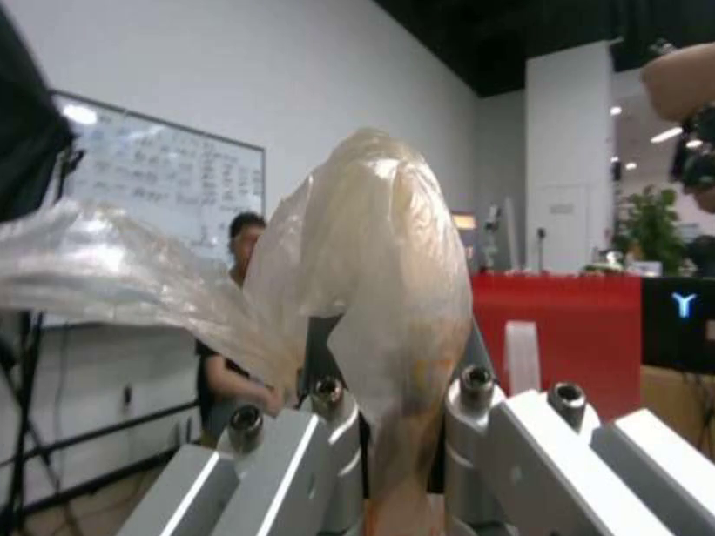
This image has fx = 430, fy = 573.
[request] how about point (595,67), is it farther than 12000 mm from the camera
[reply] No.
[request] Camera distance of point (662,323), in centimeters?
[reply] 151.8 cm.
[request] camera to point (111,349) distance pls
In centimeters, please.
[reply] 236.5 cm.
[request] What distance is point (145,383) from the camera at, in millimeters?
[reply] 2537 mm.
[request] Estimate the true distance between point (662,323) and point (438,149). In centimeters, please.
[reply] 419.4 cm.
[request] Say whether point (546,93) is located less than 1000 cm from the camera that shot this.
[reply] Yes.
